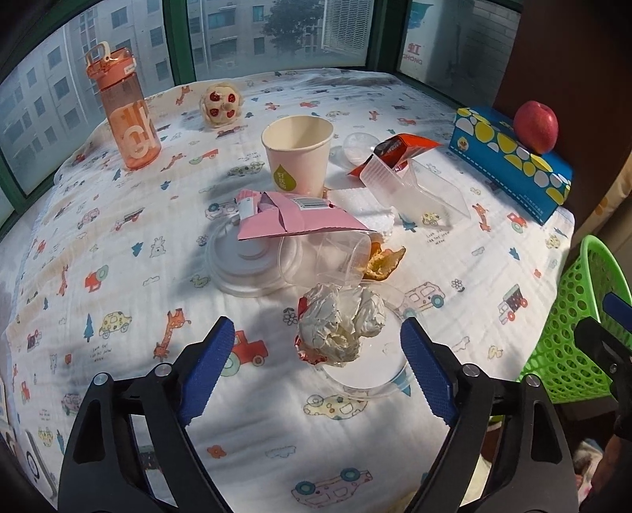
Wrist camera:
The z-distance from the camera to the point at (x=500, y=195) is 29.6 cm.
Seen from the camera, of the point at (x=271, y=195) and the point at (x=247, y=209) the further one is the point at (x=271, y=195).
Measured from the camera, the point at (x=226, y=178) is 28.8 cm away.
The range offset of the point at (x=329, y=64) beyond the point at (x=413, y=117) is 16.3 cm.
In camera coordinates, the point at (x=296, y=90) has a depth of 49.1 cm.
